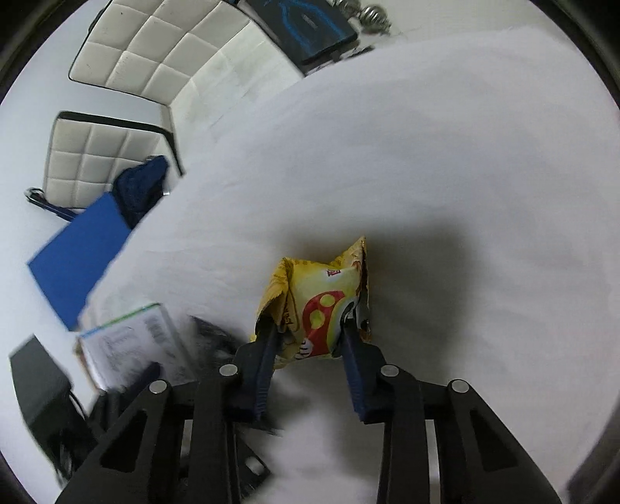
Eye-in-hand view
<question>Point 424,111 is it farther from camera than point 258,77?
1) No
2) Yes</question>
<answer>1</answer>
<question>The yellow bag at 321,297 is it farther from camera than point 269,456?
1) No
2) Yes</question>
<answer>1</answer>
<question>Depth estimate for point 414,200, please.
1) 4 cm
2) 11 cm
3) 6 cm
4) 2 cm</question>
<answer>2</answer>
